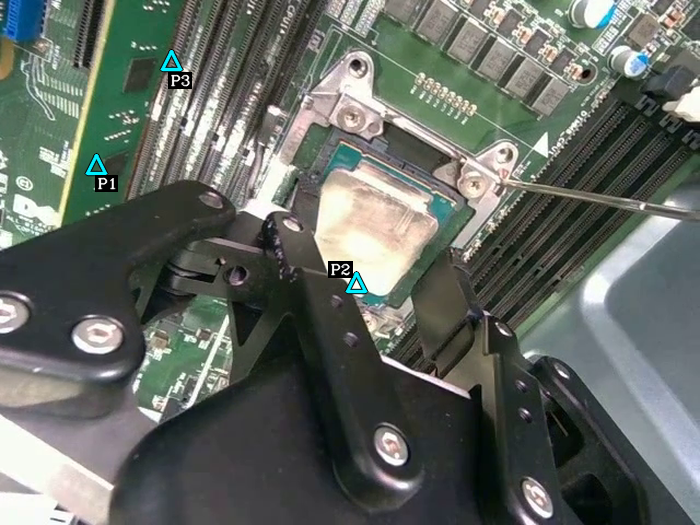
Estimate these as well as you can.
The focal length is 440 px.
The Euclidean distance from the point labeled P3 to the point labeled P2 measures 9.1 cm.
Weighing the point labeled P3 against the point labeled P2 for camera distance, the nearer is the point labeled P3.
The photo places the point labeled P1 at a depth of 11.8 cm.
